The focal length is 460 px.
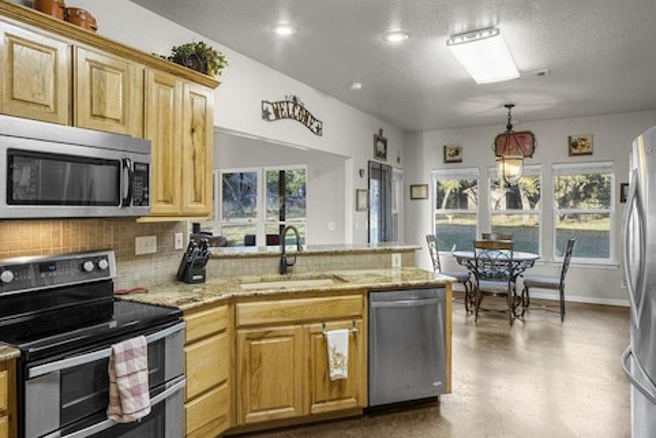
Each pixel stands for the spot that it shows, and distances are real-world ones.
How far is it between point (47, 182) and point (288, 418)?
1.89 metres

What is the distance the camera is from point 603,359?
14.0ft

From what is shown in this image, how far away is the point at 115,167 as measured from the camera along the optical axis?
2.23 m

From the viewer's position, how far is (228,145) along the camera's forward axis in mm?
7626

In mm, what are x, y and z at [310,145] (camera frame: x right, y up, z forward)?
(-200, 795, 5038)

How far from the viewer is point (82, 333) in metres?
1.76

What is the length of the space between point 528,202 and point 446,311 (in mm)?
4677

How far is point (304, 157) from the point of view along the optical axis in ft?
22.1

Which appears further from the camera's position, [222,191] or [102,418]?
[222,191]

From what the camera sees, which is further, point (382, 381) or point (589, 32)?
point (589, 32)

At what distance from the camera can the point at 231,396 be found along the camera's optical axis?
2634 millimetres

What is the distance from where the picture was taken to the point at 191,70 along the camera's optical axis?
2760 millimetres

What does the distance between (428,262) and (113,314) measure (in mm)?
6288

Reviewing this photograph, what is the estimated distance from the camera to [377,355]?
301 cm

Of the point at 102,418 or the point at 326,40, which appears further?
the point at 326,40

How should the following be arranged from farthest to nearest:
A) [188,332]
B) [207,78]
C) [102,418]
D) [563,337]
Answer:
1. [563,337]
2. [207,78]
3. [188,332]
4. [102,418]

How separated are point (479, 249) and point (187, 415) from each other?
13.7 feet

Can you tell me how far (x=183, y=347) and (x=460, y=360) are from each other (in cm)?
282

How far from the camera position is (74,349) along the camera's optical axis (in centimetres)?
168

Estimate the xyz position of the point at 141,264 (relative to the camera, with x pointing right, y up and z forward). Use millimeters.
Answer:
(-1178, -285, 2833)

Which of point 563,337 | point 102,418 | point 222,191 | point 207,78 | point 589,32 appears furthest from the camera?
point 222,191

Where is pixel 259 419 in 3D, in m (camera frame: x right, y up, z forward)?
(-0.41, -1.21, 2.70)

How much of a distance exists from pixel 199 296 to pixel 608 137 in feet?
21.1
